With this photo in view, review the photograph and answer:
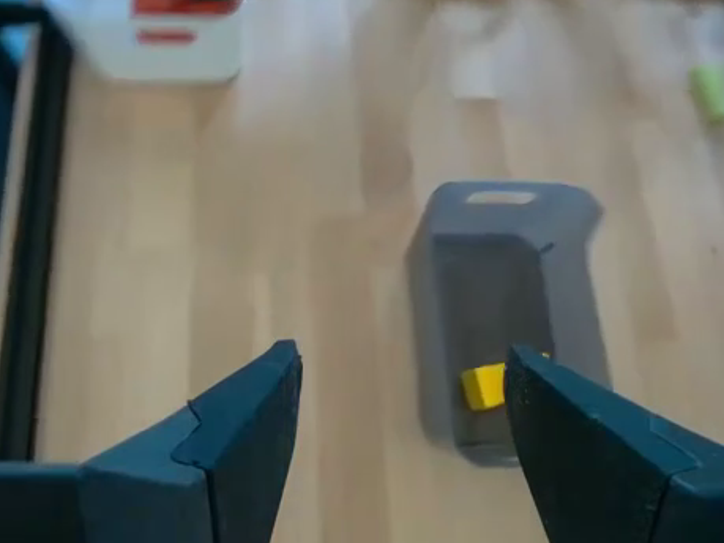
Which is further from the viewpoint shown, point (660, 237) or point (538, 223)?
point (660, 237)

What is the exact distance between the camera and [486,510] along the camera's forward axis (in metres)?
0.38

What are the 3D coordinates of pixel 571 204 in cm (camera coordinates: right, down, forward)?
(16.6, -5.3, 40.6)

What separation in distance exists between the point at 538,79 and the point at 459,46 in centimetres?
9.0

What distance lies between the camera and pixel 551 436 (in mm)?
84

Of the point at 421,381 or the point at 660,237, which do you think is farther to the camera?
the point at 660,237

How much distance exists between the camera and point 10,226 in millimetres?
374

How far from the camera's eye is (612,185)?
510mm

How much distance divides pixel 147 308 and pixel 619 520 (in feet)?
1.25

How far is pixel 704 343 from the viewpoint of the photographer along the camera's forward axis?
18.37 inches

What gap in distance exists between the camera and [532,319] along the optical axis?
445 millimetres

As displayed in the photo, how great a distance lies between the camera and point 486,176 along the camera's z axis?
48.6cm

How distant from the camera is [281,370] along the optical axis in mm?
88

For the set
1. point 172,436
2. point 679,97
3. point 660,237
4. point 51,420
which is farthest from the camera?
point 679,97

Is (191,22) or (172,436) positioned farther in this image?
(191,22)

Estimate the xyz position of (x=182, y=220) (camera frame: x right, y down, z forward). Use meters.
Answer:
(-0.148, -0.042, 0.418)

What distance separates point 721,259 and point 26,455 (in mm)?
620

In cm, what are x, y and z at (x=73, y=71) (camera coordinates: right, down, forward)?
(-25.1, -17.4, 44.1)

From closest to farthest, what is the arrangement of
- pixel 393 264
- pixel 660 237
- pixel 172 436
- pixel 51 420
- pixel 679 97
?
pixel 172 436
pixel 51 420
pixel 393 264
pixel 660 237
pixel 679 97

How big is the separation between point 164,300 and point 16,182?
143 millimetres

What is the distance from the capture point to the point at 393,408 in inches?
15.65

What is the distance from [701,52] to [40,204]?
713 mm

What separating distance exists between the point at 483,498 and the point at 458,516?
2.5 cm
